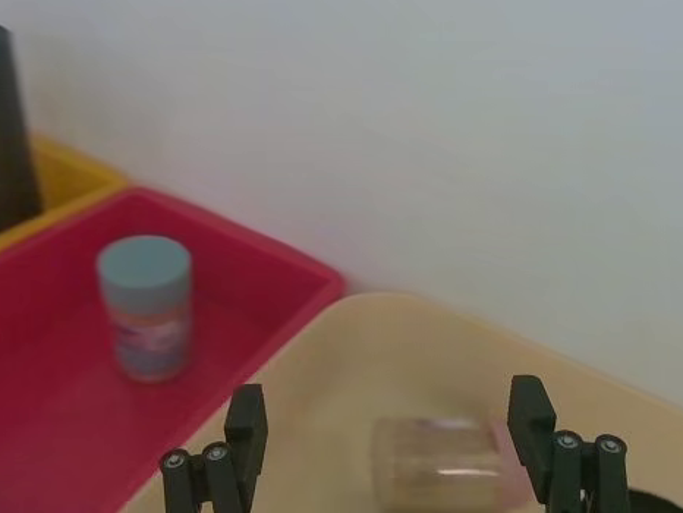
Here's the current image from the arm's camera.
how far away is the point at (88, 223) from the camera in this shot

About 37.7 cm

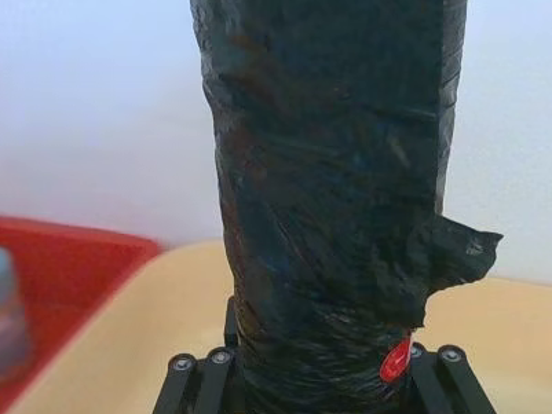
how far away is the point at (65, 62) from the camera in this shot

About 34.9 cm

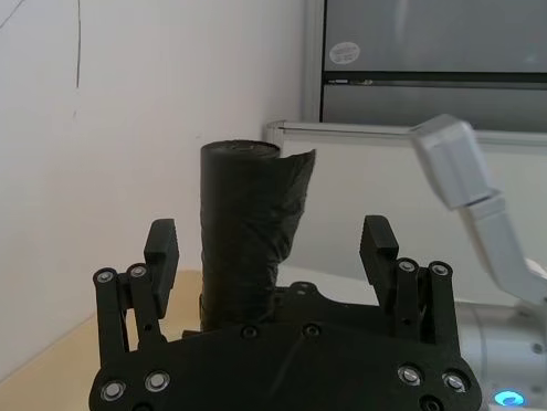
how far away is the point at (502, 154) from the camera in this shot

About 72.4 cm

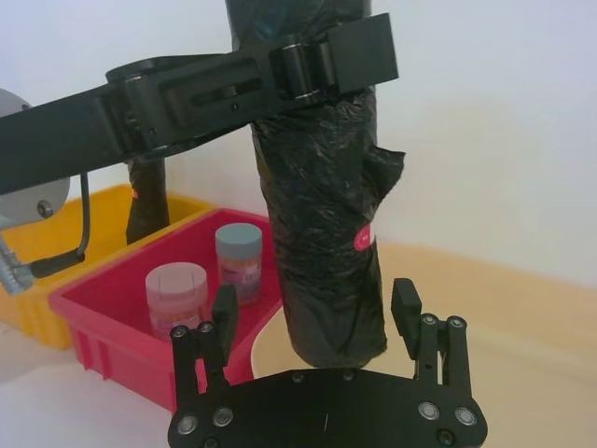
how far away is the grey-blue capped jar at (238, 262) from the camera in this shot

About 37.9 cm

